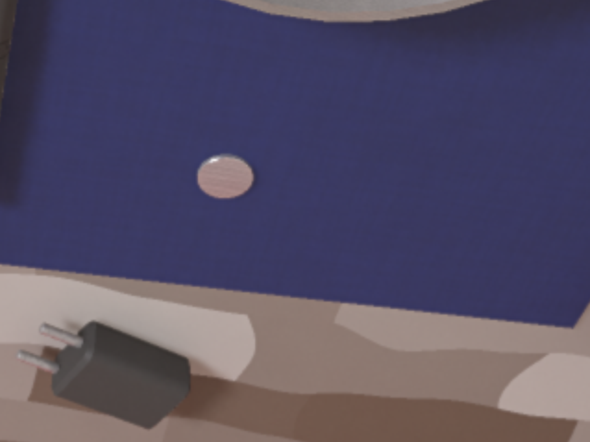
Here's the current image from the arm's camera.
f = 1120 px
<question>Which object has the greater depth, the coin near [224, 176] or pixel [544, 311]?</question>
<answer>pixel [544, 311]</answer>
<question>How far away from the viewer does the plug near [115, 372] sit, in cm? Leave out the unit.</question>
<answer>42.7</answer>
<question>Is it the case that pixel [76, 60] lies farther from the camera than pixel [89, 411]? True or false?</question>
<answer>False</answer>
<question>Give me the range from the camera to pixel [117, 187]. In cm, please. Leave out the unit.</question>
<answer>38.4</answer>
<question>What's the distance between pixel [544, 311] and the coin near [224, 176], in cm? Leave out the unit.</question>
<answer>14.5</answer>
